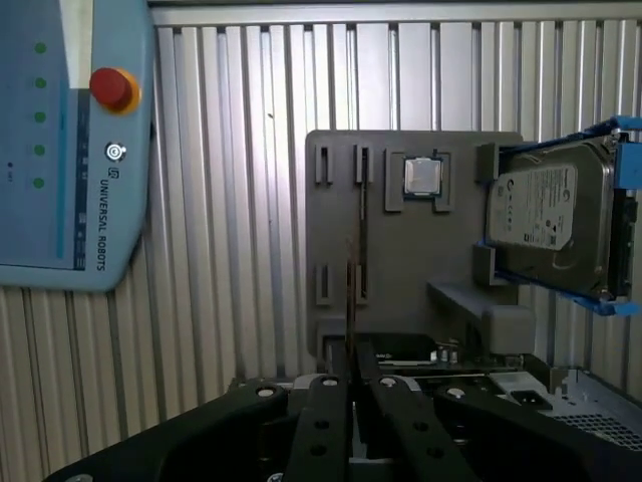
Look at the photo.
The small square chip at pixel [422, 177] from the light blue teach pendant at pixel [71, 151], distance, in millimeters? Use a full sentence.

In the real scene, the small square chip and the light blue teach pendant are separated by 306 millimeters, point to point.

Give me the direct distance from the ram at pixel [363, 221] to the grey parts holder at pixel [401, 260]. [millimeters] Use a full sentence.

The ram and the grey parts holder are 53 millimeters apart.

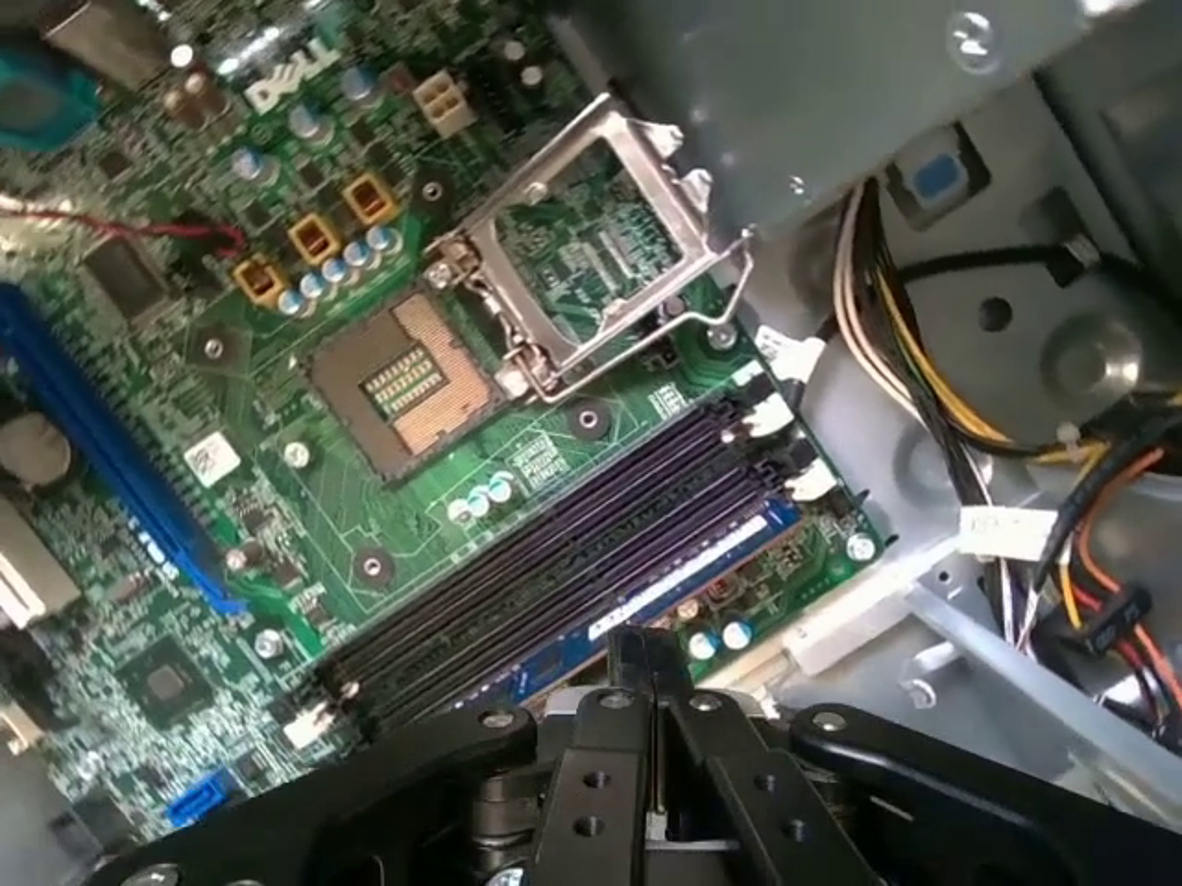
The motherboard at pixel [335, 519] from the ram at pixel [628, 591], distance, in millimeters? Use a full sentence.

In the real scene, the motherboard and the ram are separated by 86 millimeters, point to point.

